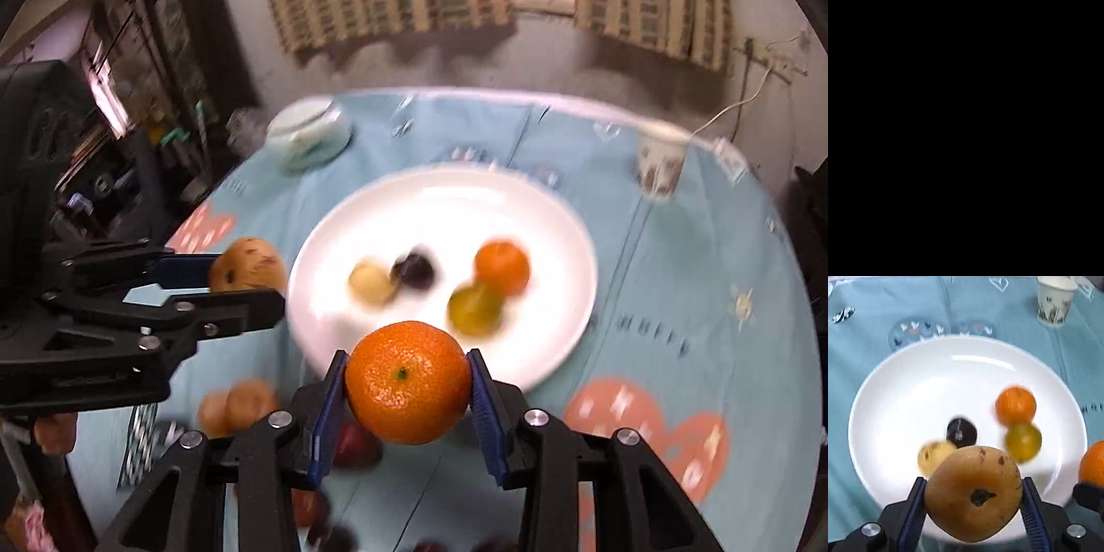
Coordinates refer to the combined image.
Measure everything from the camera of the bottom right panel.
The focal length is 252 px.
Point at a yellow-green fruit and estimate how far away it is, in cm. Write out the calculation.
Position in the image: (1024, 440)
Endpoints: (1012, 425), (1035, 458)
Apparent size = √((1035 - 1012)² + (458 - 425)²) = 40 px
Real size ≈ 4.0 cm
Depth = focal length · real size / apparent size = 252 · 4.0 / 40 = 25.2 cm
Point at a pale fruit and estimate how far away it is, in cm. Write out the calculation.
Position in the image: (932, 454)
Endpoints: (918, 469), (946, 441)
Apparent size = √((946 - 918)² + (469 - 441)²) = 40 px
Real size ≈ 3.7 cm
Depth = focal length · real size / apparent size = 252 · 3.7 / 40 = 23.3 cm
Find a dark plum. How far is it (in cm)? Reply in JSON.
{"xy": [961, 431], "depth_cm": 24.6}
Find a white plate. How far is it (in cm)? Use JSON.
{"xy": [907, 388], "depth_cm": 29.4}
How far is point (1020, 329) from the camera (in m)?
0.397
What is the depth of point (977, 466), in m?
0.103
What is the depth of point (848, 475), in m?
0.231
